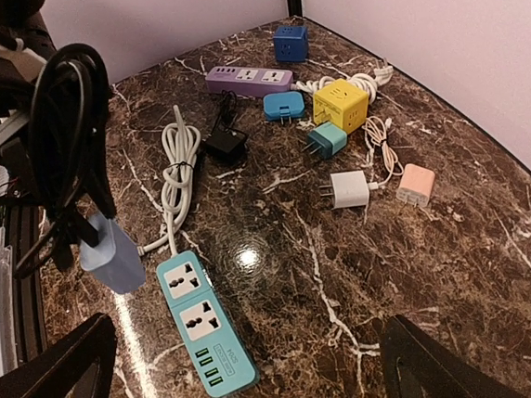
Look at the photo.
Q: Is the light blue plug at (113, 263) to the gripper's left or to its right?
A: left
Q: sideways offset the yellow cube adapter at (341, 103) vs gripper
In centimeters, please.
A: right: 12.5
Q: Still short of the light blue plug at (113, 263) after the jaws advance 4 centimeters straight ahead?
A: yes
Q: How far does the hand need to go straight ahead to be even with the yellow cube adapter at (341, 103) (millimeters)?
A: 358
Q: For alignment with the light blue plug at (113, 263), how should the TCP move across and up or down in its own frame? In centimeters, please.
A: left: 8.3, down: 3.7
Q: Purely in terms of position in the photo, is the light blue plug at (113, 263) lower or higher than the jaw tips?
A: higher
